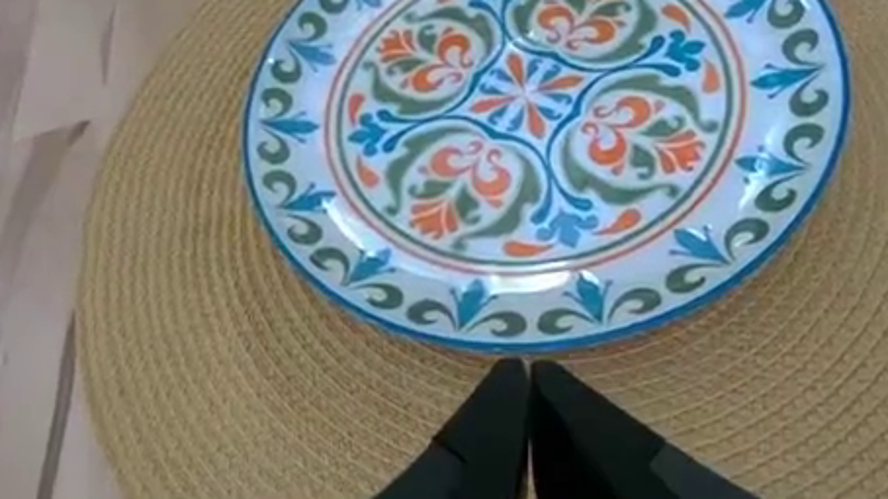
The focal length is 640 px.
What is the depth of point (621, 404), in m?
0.187
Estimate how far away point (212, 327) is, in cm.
22.2
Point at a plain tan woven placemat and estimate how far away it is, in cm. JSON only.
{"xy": [877, 384], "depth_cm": 17.7}
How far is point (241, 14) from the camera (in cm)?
29.2
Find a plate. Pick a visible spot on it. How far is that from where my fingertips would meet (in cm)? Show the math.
Where the fingertips would meet: pixel (539, 393), depth ≈ 10.9 cm
Plate: pixel (546, 110), depth ≈ 23.4 cm
Ahead = object depth − fingertip depth = 23.4 − 10.9 = 12.5 cm
Right of the fingertips ≈ 1.5 cm
Down from the fingertips ≈ -8.2 cm
Total distance = √(ahead² + right² + down²) = √(12.5² + 1.5² + (-8.2)²) = 15.0 cm
